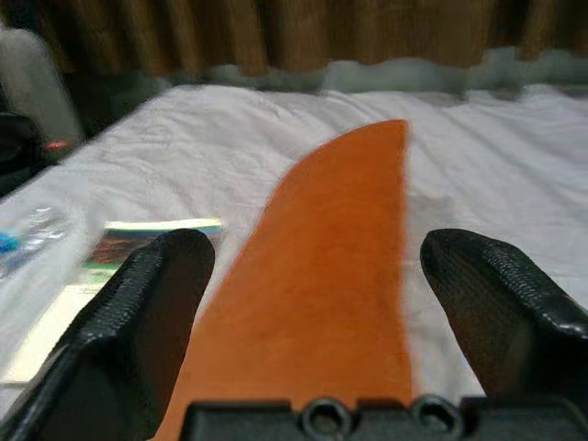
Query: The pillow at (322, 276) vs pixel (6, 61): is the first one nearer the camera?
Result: Yes.
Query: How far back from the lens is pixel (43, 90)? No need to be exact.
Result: Approximately 84 cm.
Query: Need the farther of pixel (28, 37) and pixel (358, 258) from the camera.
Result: Pixel (28, 37).
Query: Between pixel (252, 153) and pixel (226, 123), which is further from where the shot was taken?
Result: Pixel (226, 123).
